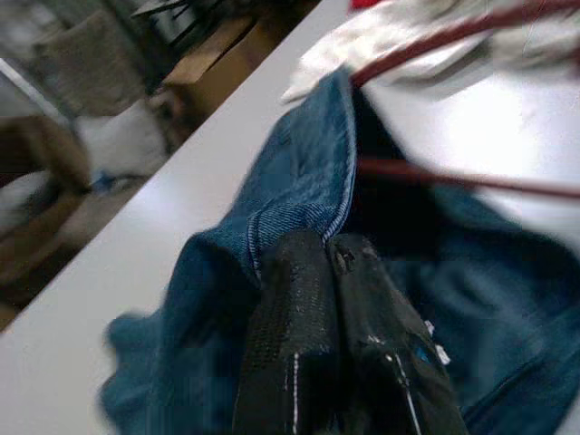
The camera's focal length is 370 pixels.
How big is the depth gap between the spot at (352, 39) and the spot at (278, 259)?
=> Looks like 46.7 centimeters.
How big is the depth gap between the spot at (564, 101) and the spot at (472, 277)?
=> Looks like 8.7 centimeters.
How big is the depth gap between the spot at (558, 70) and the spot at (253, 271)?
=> Looks like 24.6 centimeters.
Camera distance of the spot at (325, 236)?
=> That's 9.5 centimeters.
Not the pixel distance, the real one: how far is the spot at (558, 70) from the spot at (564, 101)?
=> I get 4.7 centimeters.
